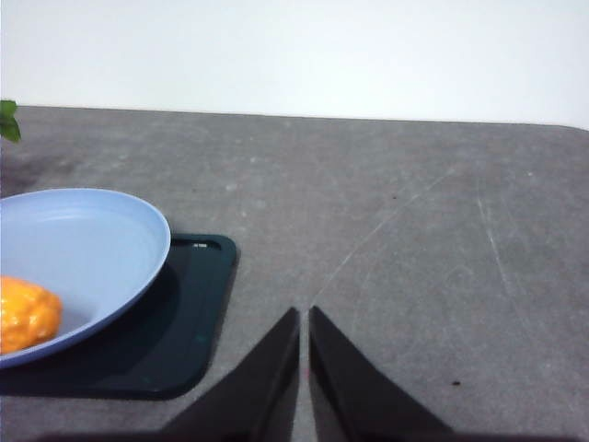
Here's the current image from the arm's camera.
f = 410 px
point x=249, y=390 vs point x=259, y=112 nearer	Point x=249, y=390
3D dist point x=175, y=258 to point x=383, y=296	176 millimeters
point x=444, y=185 depth beyond point x=504, y=228	79 millimeters
depth of point x=175, y=258	354 millimeters
more distant of point x=383, y=296 / point x=287, y=176	Point x=287, y=176
distance point x=249, y=390 to point x=287, y=176	436 millimeters
